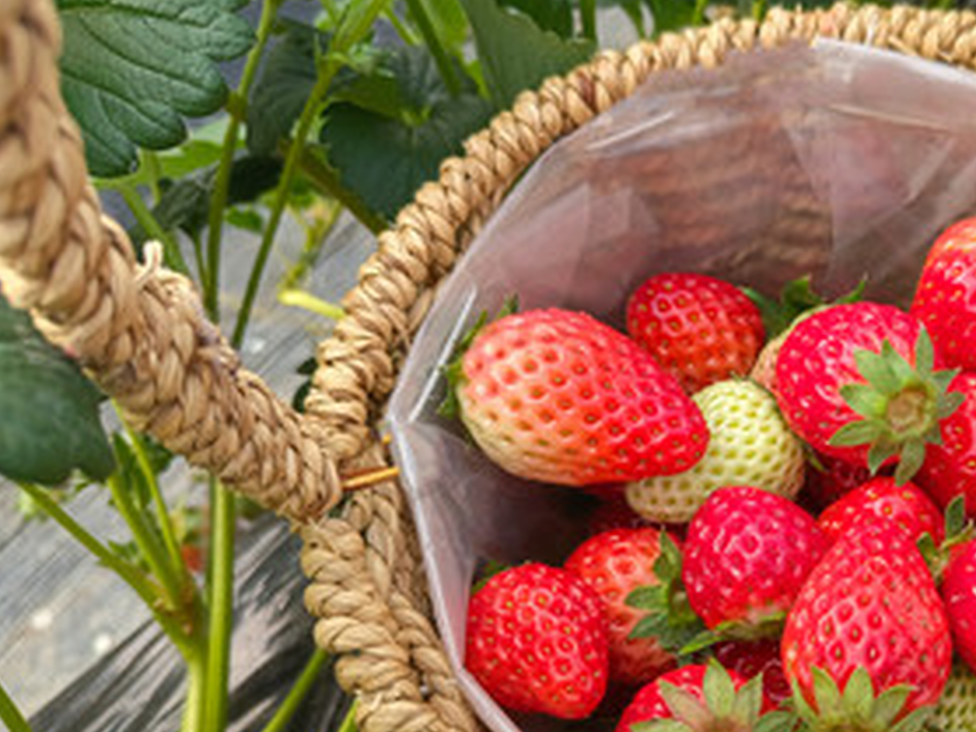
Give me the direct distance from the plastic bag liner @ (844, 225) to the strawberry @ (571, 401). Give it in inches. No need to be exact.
Approximately 4 inches
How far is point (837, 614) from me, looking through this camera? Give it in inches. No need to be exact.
Approximately 15 inches
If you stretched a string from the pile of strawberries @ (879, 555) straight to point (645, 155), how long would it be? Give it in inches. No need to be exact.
Approximately 4 inches
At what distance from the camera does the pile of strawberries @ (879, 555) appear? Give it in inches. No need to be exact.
Approximately 16 inches
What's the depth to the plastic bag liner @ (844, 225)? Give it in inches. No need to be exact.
Approximately 19 inches
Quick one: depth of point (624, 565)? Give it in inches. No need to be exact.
Approximately 17 inches
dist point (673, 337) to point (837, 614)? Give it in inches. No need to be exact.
Approximately 3 inches
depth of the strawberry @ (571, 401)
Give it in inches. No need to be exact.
Approximately 16 inches
